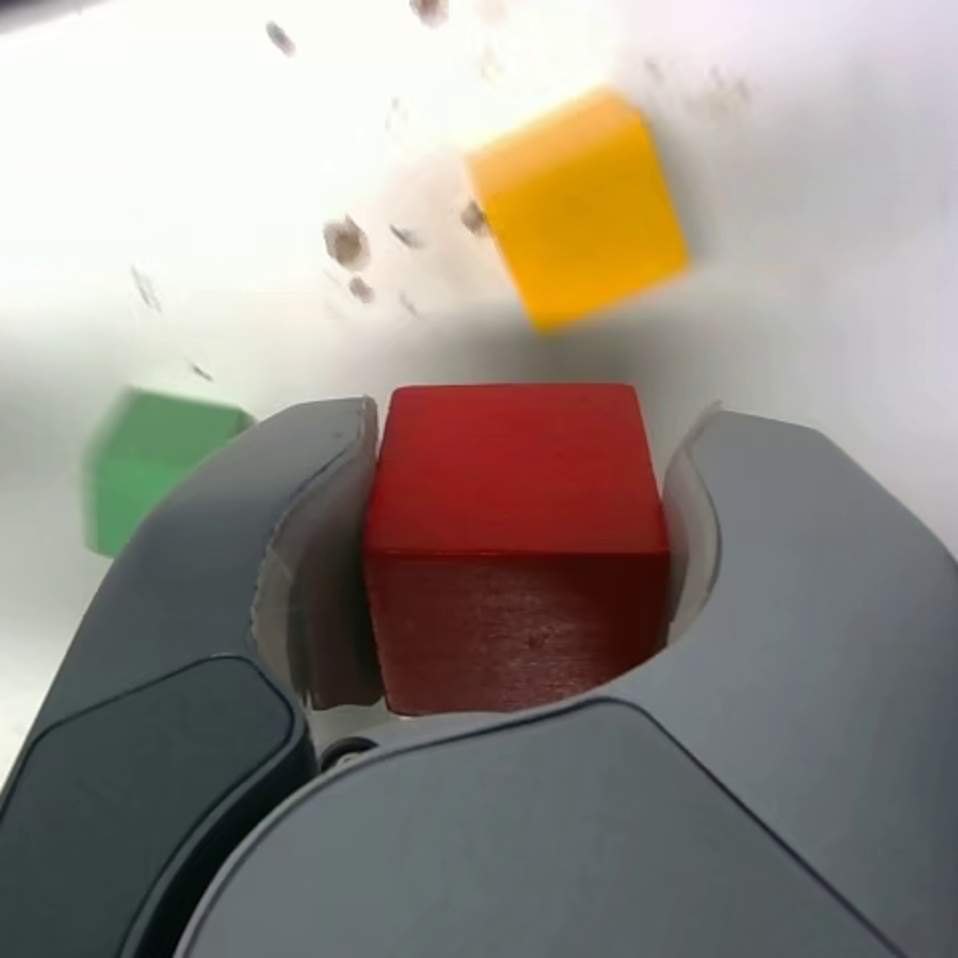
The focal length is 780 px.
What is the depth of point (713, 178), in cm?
21.4
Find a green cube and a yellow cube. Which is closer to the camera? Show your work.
Green cube: pixel (156, 438), depth ≈ 24.2 cm
Yellow cube: pixel (573, 194), depth ≈ 17.9 cm
Depths: 17.9 < 24.2
Answer: yellow cube
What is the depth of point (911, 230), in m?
0.220
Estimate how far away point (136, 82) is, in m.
0.206
